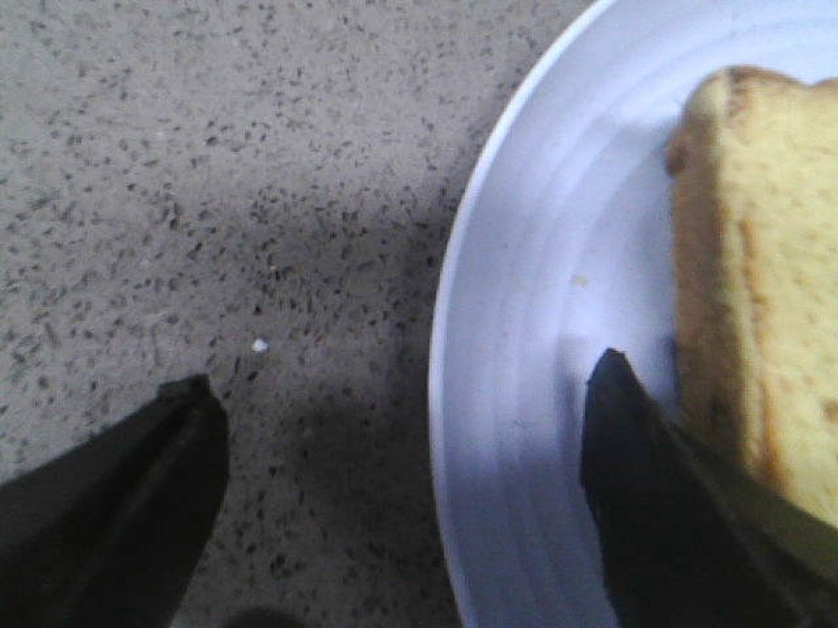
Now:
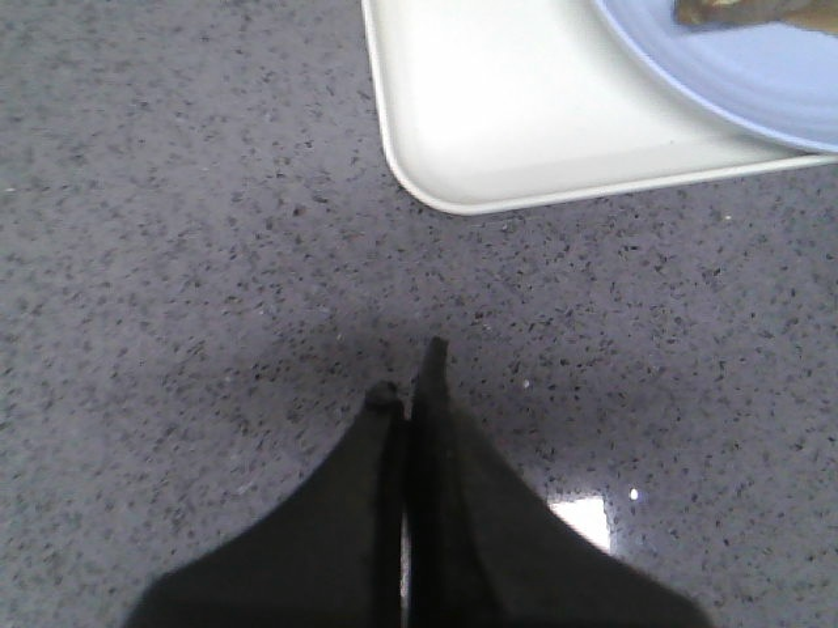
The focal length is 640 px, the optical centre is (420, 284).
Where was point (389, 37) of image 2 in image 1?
out of view
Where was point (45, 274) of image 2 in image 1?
out of view
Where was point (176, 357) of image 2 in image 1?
[80, 82]
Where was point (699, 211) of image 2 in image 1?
out of view
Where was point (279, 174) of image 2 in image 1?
out of view
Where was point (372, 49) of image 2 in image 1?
out of view
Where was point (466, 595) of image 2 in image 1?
on the gripper
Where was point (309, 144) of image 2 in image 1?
out of view
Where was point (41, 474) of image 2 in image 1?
out of view
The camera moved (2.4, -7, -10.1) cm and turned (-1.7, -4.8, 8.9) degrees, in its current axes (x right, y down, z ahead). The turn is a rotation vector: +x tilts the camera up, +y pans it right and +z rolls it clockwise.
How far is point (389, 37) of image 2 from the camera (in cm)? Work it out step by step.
Same point in image 1: out of view, so can't triangulate
Depth by eye ≈ 27.9 cm
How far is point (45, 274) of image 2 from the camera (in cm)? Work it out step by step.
Same point in image 1: out of view, so can't triangulate
Depth by eye ≈ 26.9 cm
